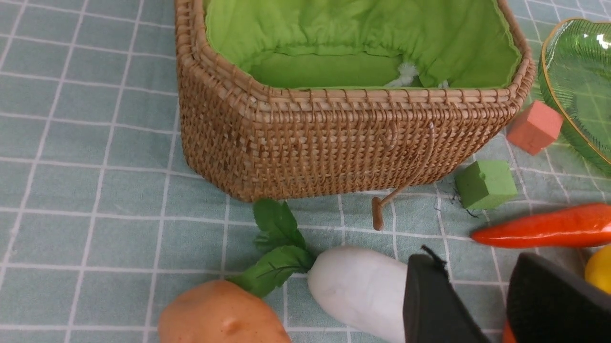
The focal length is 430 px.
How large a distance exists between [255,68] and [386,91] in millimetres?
166

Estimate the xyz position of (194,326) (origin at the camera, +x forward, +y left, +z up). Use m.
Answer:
(0.250, 0.066, -0.087)

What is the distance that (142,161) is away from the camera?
348mm

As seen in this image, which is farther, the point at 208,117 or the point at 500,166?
the point at 500,166

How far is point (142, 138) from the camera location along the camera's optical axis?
1.173ft

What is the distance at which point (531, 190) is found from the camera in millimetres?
436

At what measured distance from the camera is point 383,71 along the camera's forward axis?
44.4cm

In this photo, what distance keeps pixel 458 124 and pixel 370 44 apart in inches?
6.62

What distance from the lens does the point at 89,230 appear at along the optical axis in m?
0.314

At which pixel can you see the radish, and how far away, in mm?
[358,290], 300 mm

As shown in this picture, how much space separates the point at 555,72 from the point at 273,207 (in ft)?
1.389

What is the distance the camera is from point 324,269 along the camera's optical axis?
313 millimetres

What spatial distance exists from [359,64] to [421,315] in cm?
38.4

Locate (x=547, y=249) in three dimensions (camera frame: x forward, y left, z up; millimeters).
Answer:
(406, -224, -69)

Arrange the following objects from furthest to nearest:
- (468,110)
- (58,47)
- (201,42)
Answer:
(58,47) > (468,110) > (201,42)

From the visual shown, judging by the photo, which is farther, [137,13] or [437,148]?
[137,13]

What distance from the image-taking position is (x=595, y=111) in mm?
533

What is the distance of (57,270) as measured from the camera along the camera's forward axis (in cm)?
29.7
